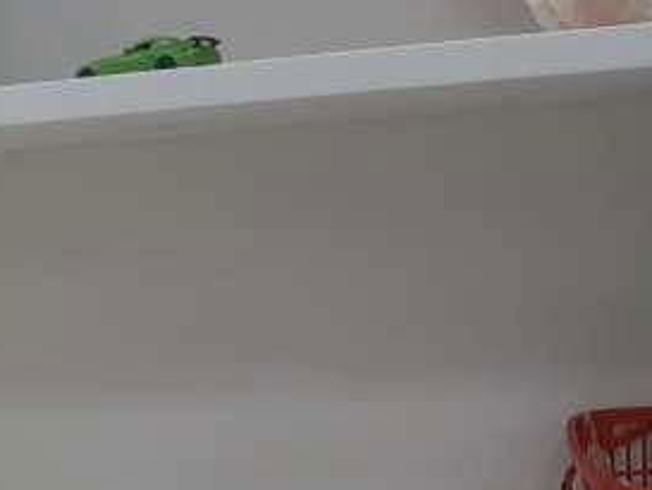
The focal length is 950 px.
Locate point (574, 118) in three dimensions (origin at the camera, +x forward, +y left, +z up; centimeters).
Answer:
(64.9, -16.5, 8.3)

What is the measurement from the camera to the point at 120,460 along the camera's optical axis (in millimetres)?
698

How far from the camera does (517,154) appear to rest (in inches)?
25.75

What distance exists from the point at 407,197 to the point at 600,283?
0.480 feet

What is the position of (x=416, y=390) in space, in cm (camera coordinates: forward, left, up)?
(67.4, -6.5, -10.6)

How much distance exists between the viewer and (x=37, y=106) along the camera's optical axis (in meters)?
0.440

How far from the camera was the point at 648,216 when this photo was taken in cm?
65.0

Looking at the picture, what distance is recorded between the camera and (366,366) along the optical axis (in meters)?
0.675

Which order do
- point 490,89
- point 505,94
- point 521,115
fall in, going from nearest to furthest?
1. point 490,89
2. point 505,94
3. point 521,115

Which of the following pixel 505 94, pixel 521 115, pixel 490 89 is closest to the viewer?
pixel 490 89

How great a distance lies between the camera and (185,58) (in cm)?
49.2

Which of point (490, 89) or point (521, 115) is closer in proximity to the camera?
point (490, 89)

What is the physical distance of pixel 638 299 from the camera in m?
0.656

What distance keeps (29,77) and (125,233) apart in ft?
0.422

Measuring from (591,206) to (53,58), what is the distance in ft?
1.277

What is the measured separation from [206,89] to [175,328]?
0.955 feet

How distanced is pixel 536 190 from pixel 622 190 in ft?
0.187

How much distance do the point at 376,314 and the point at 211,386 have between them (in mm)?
133

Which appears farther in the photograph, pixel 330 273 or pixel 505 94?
pixel 330 273

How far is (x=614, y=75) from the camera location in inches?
17.68

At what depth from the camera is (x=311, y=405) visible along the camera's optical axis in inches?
26.82

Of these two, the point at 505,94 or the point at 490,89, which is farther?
the point at 505,94

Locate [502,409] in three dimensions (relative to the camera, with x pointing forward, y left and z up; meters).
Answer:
(0.670, -0.127, -0.119)
